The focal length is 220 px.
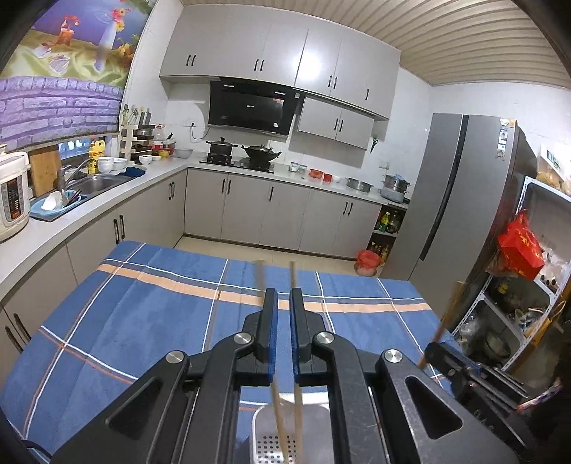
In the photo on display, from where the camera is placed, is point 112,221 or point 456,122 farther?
point 456,122

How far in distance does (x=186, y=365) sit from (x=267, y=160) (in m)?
2.183

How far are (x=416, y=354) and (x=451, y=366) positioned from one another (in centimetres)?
29.2

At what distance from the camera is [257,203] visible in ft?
6.634

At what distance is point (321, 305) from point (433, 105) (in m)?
3.264

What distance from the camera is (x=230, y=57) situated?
152.7 cm

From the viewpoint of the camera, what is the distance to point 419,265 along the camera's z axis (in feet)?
4.967

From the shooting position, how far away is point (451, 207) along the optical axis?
1.246 meters

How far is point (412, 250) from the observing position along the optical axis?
1634 millimetres

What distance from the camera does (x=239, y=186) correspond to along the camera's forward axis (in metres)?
1.930

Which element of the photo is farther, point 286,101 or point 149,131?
point 286,101

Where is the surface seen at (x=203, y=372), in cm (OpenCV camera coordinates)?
(-2.8, 4.6, 6.2)

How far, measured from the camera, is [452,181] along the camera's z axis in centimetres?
123.7

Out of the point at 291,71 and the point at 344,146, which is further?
the point at 344,146

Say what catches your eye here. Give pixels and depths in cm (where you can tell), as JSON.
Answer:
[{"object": "utensil holder", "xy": [264, 435]}, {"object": "blue plaid tablecloth", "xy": [143, 314], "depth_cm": 28.9}, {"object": "grey refrigerator", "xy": [460, 214], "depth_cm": 114.9}, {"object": "chopstick", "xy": [441, 328]}]

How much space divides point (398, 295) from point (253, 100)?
6.994 ft

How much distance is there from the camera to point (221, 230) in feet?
6.912

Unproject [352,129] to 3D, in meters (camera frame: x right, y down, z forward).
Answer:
(0.719, -1.144, 2.042)
